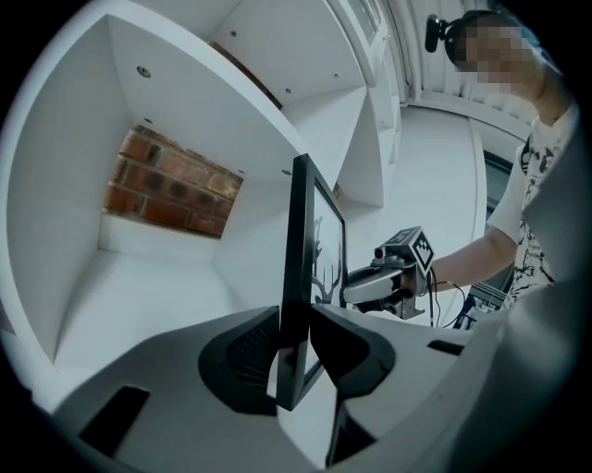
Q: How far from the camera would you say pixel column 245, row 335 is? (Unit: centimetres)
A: Around 6.1 cm.
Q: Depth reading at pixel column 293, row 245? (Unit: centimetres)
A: Around 11.2 cm.
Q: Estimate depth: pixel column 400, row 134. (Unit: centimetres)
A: Around 85.2 cm.
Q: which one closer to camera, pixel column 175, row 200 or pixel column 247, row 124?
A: Pixel column 247, row 124.
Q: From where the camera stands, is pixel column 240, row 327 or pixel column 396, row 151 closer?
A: Pixel column 240, row 327.
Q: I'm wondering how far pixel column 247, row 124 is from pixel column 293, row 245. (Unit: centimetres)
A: Around 11.9 cm.
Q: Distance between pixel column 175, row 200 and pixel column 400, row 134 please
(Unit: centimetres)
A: Around 153.5 cm.
